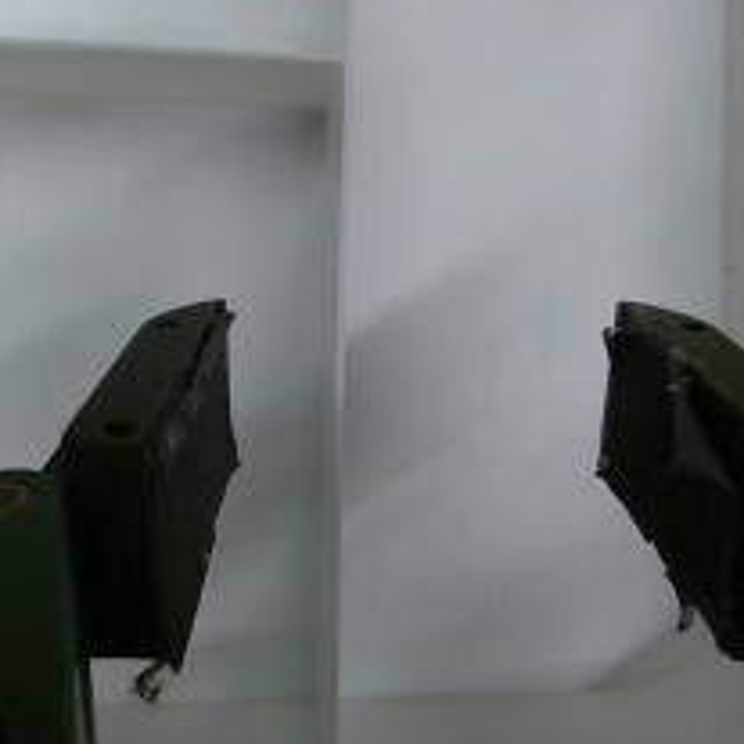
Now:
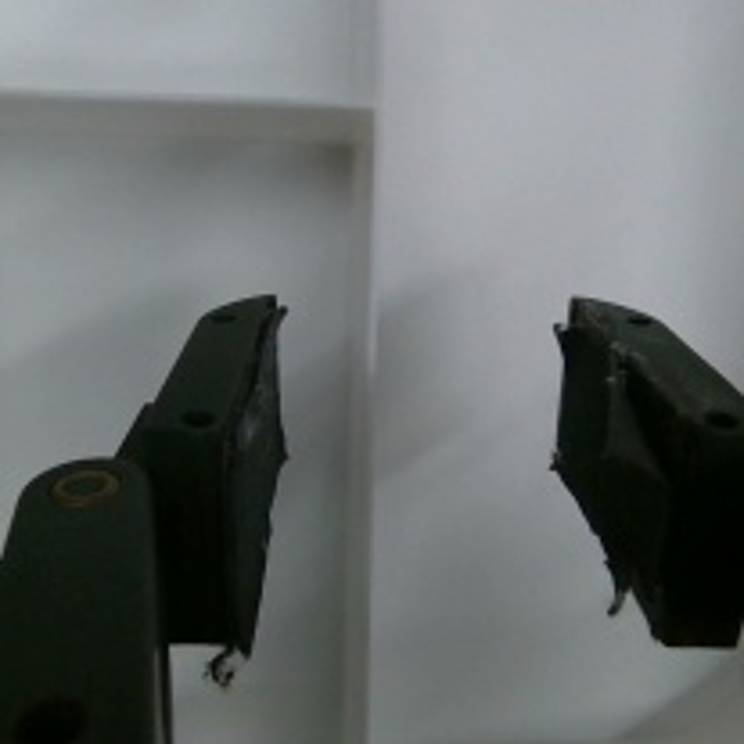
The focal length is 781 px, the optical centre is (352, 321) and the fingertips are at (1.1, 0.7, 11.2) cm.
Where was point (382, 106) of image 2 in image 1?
[353, 81]
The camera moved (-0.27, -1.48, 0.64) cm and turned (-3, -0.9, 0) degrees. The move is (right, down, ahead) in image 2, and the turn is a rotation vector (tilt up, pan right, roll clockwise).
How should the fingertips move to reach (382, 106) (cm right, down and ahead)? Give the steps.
In image 1: (353, 81)
Lens distortion: small
With the camera's turn undone = (353, 81) rotated by (3, 0.9, 0) degrees = (365, 35)
Disparity in y = 35 - 106 = -71 px
Pixels from centre = 35 - 321 = -286 px
Depth = (focal length * move down - pixels from centre * move ahead) / disparity = (781 * (-1.48) - (-286) * 0.64) / (-71) = (-1155.88 - (-183.04)) / (-71) = -972.84 / (-71) = 13.7 cm
Right of the camera = (x - centre x) * depth / focal length = (382 - 352) * 13.7 / 781 = 0.5 cm
Down from the camera = (y - centre y) * depth / focal length = (106 - 321) * 13.7 / 781 = -3.8 cm
From the fingertips = (right, down, depth) - fingertips = (0.5, -3.8, 13.7) - (1.1, 0.7, 11.2) = (-0.6, -4.5, 2.5) cm
If I closed now, would that point be between the fingertips? no
